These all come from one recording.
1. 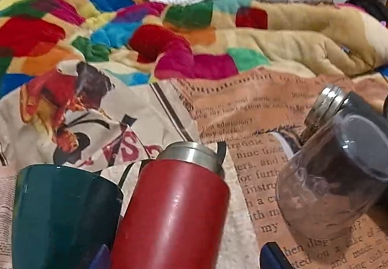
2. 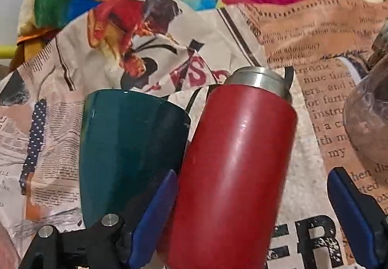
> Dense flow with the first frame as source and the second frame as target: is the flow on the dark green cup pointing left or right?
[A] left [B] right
B
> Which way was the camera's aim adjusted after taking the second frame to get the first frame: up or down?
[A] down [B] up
B
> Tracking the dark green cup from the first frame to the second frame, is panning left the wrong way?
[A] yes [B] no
A
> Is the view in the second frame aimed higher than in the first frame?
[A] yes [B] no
B
